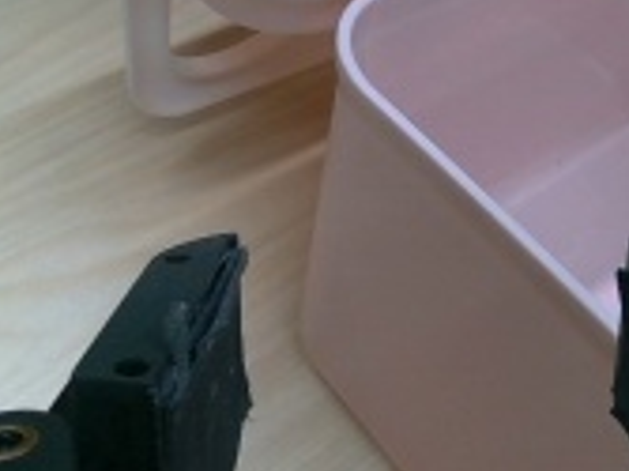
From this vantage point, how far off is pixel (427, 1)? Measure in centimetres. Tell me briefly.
About 19.8 cm.
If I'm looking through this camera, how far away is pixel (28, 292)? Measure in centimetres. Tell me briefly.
27.3 cm from the camera.
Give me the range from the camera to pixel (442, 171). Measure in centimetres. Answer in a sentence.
The depth is 15.7 cm.
